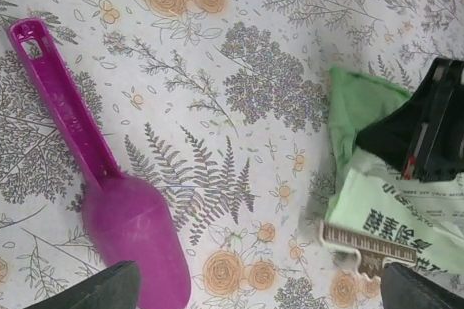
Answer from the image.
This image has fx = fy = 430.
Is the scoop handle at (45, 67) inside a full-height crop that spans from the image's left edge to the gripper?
Yes.
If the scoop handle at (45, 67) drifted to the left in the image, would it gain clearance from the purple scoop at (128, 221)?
Yes.
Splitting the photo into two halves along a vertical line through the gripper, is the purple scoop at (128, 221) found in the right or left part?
Left.
